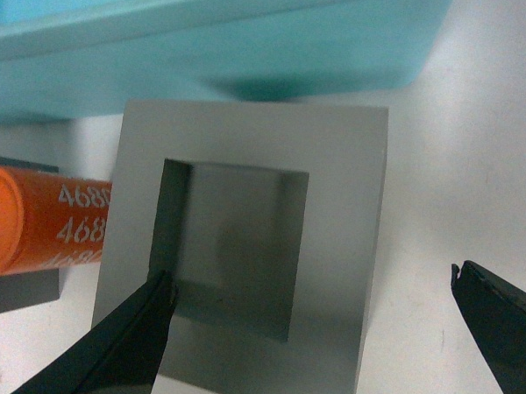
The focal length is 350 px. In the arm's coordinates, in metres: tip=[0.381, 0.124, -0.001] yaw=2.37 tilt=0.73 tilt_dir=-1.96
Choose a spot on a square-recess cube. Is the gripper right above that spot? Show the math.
Square-recess cube: at (341, 200)
Spot straight below the gripper: (301, 272)
Gap right in the image ≈ 0.012 m
Gap up in the image ≈ 0.022 m
Image right, in the arm's axes = (cos(yaw), sin(yaw)) = (cos(2.37), sin(2.37)) = (-0.717, 0.697)
Image up, in the arm's axes = (-sin(yaw), cos(yaw)) = (-0.697, -0.717)
Move = gap right · image right + gap up · image up = 0.012 · (-0.717, 0.697) + 0.022 · (-0.697, -0.717) = (-0.024, -0.007) m
New position = tip + move = (0.381, 0.124) + (-0.024, -0.007) = (0.357, 0.117) m
Length of the move = √((-0.024)² + (-0.007)²) = 0.025 m
Lined up (within 0.02 m)? 0.025 ≥ 0.02, so no
